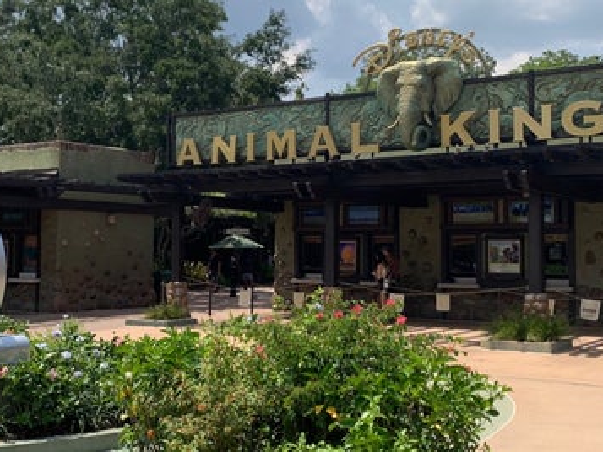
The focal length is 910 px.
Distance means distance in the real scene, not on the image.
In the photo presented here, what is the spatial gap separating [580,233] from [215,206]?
8.40 m

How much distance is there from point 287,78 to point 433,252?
19.2 metres

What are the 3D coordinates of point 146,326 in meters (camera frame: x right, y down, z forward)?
(-3.16, 2.04, 18.36)

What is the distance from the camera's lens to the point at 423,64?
17.2 m

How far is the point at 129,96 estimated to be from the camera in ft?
120

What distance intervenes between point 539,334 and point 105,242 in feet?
41.5

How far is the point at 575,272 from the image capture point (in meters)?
18.1

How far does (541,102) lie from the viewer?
16058 millimetres

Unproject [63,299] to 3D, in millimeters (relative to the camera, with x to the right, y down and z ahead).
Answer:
(-5803, 1790, 21923)

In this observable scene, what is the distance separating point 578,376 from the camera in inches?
451

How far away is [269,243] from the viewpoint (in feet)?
141

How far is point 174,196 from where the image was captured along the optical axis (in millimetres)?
20127

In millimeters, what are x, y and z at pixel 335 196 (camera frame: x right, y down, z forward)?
(674, -594, 18272)

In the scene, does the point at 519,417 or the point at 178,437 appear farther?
the point at 519,417

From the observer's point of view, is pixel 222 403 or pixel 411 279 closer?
pixel 222 403

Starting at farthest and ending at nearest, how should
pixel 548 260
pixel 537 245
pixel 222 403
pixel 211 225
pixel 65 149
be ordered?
pixel 211 225, pixel 65 149, pixel 548 260, pixel 537 245, pixel 222 403

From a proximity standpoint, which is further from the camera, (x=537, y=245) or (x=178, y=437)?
(x=537, y=245)

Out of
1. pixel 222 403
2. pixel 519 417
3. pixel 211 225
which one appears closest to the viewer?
pixel 222 403

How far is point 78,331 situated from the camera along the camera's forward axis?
8.54m

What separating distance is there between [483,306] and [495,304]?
29 cm

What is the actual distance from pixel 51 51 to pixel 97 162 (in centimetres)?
1546

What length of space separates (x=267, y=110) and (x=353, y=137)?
243 cm

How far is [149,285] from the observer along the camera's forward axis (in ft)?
81.4
